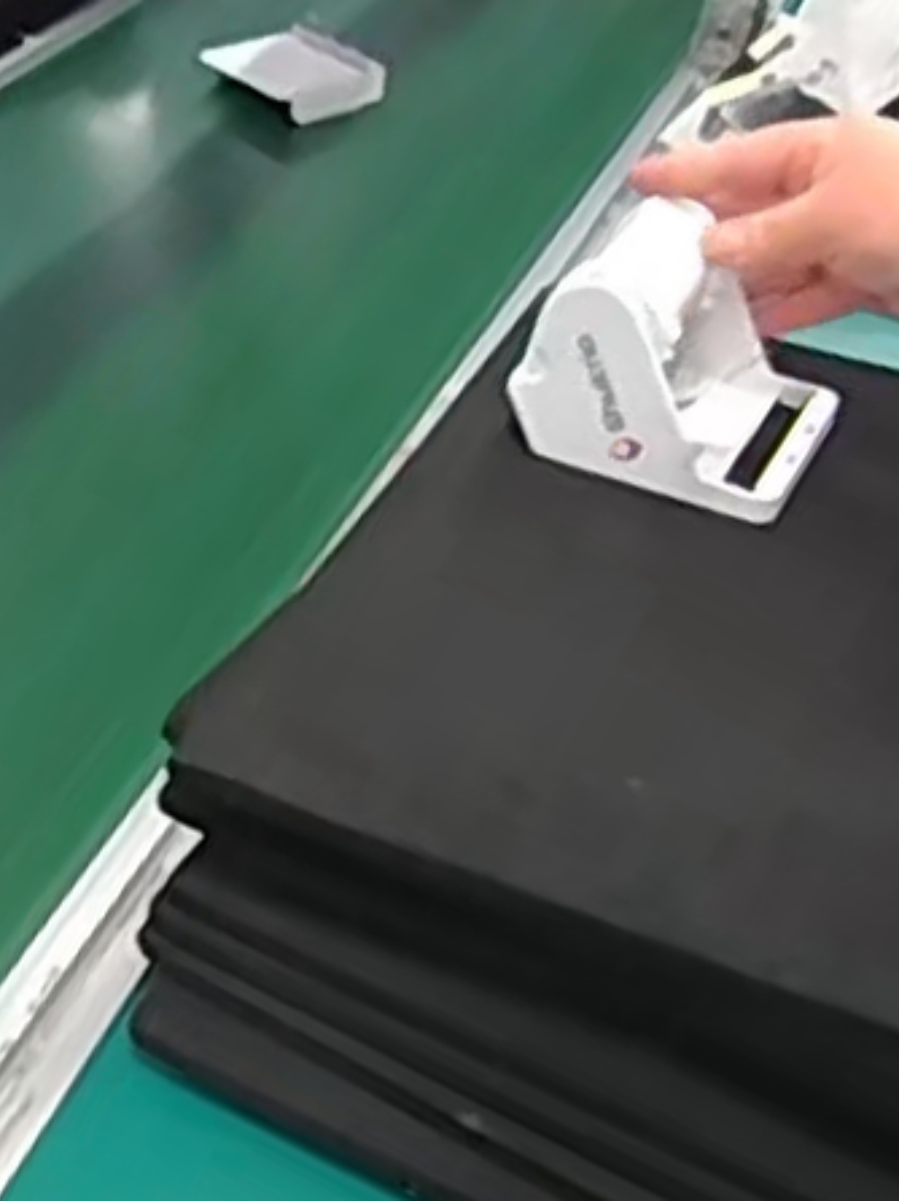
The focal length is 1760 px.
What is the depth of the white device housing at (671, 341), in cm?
65.9
